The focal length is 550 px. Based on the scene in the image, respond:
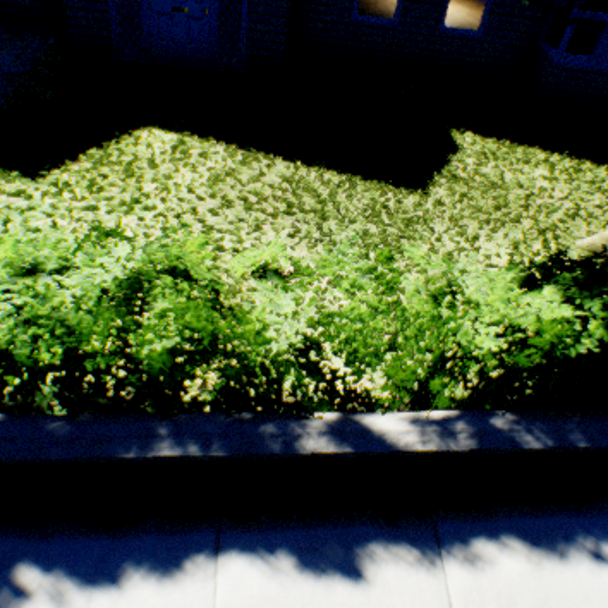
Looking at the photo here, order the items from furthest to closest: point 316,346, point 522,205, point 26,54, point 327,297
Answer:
point 26,54 > point 522,205 > point 327,297 > point 316,346

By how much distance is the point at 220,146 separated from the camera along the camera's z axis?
8863mm

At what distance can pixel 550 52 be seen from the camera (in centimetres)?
1138

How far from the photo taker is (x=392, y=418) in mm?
4640

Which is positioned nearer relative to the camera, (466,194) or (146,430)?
(146,430)

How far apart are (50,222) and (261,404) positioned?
427 cm

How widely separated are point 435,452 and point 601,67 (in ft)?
35.3

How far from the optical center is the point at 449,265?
474 cm

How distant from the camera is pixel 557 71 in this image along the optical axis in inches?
441

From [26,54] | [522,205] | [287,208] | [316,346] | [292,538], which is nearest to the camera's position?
[316,346]

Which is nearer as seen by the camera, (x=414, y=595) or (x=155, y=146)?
(x=414, y=595)

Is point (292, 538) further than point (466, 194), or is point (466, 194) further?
point (466, 194)

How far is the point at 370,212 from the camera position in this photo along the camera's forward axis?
7.96 meters

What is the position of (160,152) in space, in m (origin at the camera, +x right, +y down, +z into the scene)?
(-2.16, -2.37, 8.42)

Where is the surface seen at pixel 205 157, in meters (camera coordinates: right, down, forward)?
(-1.50, -2.33, 8.52)

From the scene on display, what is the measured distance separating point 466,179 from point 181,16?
20.7 ft

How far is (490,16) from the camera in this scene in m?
11.4

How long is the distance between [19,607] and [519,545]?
3790mm

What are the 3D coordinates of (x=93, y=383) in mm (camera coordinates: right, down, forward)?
(-1554, 562, 4391)

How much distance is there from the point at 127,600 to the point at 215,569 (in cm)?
61

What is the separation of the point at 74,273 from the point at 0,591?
7.33ft

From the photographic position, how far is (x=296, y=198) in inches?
315

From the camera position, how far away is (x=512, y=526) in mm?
4864
